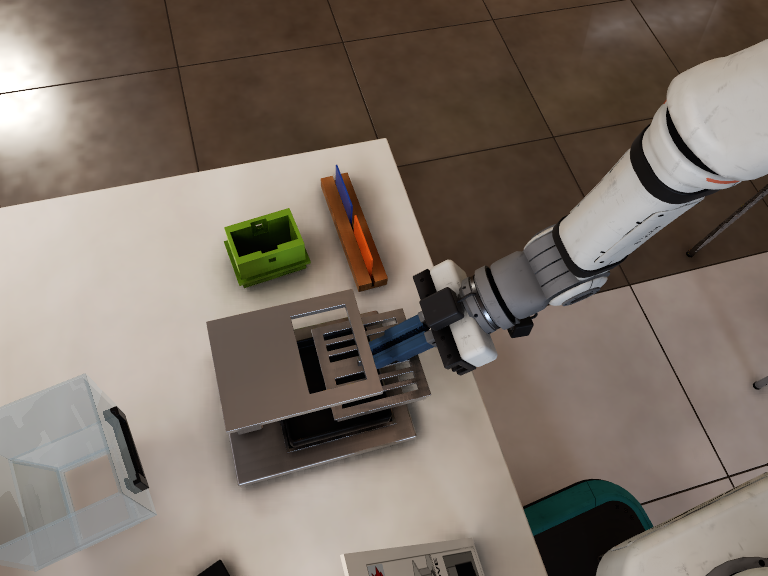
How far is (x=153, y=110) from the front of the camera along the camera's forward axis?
1.997 m

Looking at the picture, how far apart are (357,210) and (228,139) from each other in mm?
1209

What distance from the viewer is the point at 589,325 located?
175.2 centimetres

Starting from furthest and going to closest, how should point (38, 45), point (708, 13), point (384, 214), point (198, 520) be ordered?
1. point (708, 13)
2. point (38, 45)
3. point (384, 214)
4. point (198, 520)

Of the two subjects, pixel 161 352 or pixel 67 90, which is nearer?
pixel 161 352

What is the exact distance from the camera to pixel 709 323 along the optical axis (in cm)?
178.0

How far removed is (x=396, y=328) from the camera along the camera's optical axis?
709mm

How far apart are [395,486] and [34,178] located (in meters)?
1.601

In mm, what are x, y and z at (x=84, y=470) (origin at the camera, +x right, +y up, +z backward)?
(-337, -205, -725)

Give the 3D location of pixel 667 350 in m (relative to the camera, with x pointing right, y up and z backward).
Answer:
(0.762, -0.168, -1.733)

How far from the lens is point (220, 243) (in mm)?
873

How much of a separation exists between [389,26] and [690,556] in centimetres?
202.3

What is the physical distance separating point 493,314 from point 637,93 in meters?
1.827

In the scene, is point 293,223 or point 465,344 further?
point 293,223

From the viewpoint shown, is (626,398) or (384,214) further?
(626,398)

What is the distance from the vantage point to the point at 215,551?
69.6cm

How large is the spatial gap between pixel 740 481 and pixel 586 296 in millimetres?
1243

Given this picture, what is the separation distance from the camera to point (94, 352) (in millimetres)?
790

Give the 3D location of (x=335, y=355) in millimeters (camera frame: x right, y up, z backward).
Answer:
(-56, -77, -741)

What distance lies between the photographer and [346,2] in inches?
89.89

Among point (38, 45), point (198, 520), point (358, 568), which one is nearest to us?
point (358, 568)

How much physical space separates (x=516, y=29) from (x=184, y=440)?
2.004 m

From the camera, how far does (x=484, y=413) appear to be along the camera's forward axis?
78.8cm
